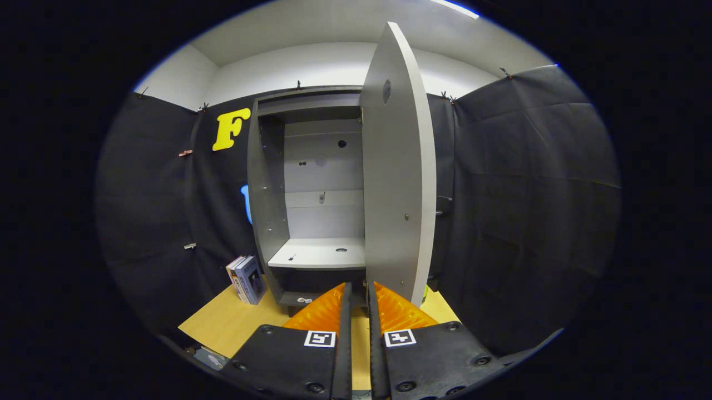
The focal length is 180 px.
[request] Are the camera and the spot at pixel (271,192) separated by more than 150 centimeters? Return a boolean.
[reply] false
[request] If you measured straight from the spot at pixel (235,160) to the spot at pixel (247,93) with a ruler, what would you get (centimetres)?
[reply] 61.7 centimeters
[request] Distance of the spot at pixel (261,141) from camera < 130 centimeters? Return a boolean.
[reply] true
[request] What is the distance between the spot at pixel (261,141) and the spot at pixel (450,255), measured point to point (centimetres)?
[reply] 121.3 centimeters
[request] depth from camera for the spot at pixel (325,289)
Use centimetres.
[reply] 66.2 centimeters
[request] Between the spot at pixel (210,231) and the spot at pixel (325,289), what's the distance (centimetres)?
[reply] 84.1 centimeters
